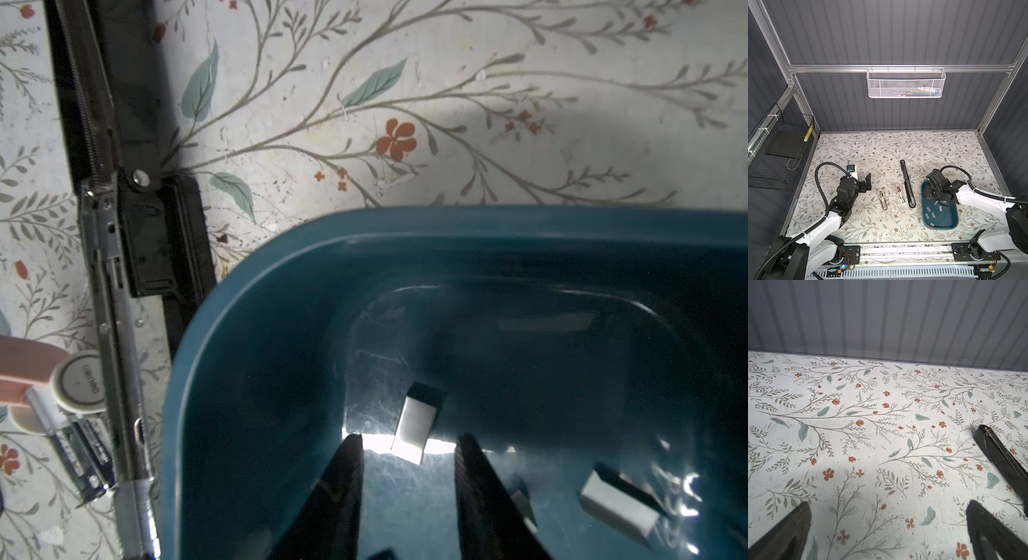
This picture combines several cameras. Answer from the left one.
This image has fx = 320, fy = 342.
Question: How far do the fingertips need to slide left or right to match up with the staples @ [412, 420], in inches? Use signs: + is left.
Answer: -0.1

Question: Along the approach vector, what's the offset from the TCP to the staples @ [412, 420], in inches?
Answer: 0.9

